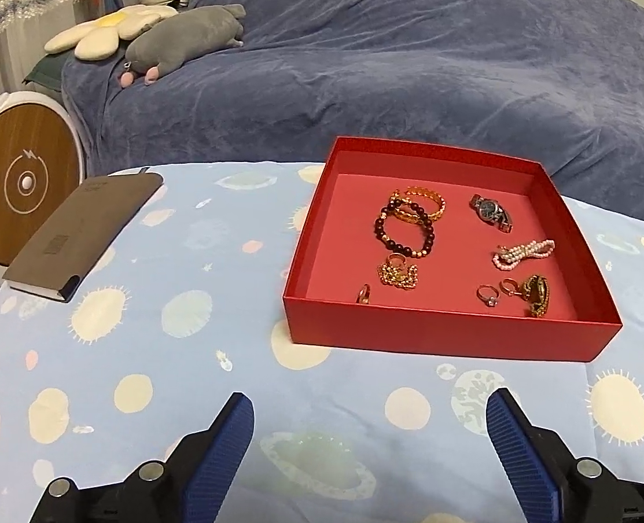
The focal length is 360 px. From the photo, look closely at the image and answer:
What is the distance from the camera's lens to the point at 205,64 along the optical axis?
909 mm

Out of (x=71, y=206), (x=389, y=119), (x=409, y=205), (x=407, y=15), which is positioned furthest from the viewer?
(x=407, y=15)

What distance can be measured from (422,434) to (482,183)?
305 millimetres

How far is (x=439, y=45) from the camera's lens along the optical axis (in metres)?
0.928

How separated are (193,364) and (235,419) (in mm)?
172

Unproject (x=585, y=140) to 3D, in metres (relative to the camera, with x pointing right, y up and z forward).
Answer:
(0.622, 0.322, 0.670)

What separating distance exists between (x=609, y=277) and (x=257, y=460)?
1.180 feet

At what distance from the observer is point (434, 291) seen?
0.281m

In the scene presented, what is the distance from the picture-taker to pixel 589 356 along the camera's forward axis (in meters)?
0.212

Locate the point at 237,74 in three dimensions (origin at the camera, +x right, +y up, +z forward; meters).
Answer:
(-0.231, 0.488, 0.830)

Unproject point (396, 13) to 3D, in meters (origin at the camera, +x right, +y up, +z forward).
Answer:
(0.201, 0.810, 0.941)

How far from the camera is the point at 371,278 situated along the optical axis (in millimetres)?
295

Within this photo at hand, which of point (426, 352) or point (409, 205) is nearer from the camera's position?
point (426, 352)

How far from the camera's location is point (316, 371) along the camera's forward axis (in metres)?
0.236

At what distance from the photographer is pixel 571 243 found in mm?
272

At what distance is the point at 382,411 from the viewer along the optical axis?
211mm

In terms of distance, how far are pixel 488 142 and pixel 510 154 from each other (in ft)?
0.195

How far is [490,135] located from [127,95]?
1.011m

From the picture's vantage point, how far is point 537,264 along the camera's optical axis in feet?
0.980

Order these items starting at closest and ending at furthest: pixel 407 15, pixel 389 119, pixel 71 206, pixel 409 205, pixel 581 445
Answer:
pixel 581 445 → pixel 409 205 → pixel 71 206 → pixel 389 119 → pixel 407 15

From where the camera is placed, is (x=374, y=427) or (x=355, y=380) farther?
(x=355, y=380)

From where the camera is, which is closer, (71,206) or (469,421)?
(469,421)

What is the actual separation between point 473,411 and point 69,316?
0.361 meters
